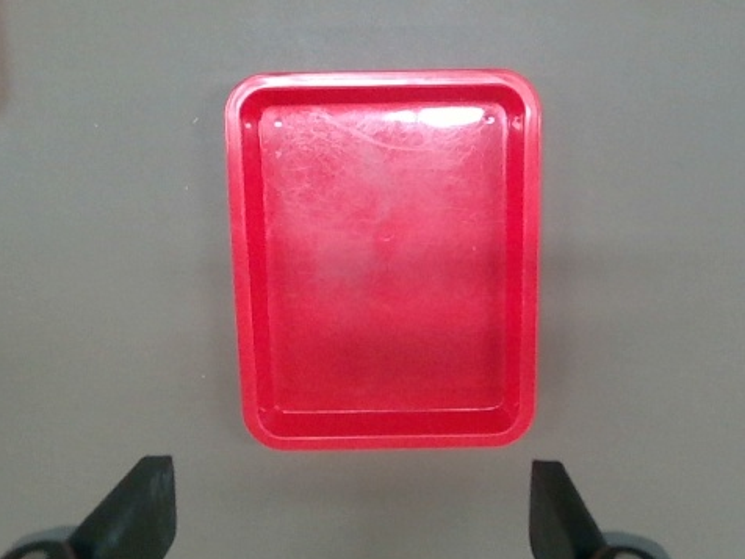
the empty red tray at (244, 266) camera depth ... 52.3 centimetres
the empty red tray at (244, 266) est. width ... 26.4 centimetres
